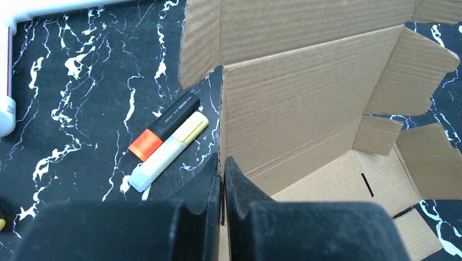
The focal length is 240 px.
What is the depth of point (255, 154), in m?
0.183
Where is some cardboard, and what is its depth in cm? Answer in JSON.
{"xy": [326, 62], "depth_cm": 16.7}
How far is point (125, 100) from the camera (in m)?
0.316
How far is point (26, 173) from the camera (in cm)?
28.0
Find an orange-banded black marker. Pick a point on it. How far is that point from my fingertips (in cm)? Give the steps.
Where the fingertips would meet: at (222, 160), depth ≈ 14.9 cm
Orange-banded black marker: at (164, 126), depth ≈ 28.8 cm
Ahead = object depth - fingertip depth = 28.8 - 14.9 = 13.9 cm
Right of the fingertips ≈ -7.4 cm
Down from the fingertips ≈ -2.5 cm
Straight-line distance = sqrt(ahead^2 + right^2 + down^2) = sqrt(13.9^2 + (-7.4)^2 + (-2.5)^2) = 15.9 cm
